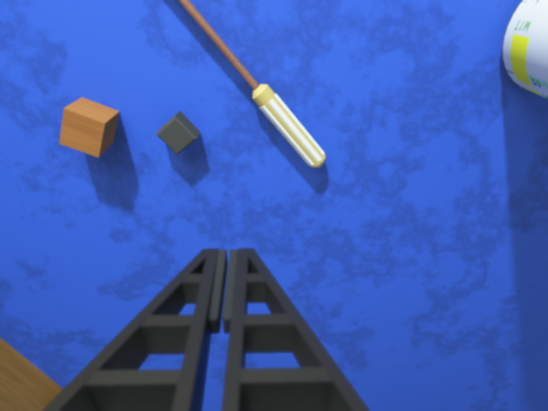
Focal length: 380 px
Taking depth into account, what's the distance between pixel 314,300 and the screwdriver @ 266,99, in centimeters? No need to be exact. Answer: About 18 cm.
Which of pixel 314,300 and the cube @ 88,127 is at the front, depth-wise? Answer: The cube @ 88,127.
Pixel 104,282 or the screwdriver @ 266,99, farther from camera? Answer: Pixel 104,282.
Distance between pixel 259,177 and the cube @ 88,127 please
(Unit: centimeters) No need to be exact. Answer: About 11 cm.
I'd like the distance from the camera to the block @ 178,133. (Unit: centimeters) No need to be exact. Answer: About 24 cm.
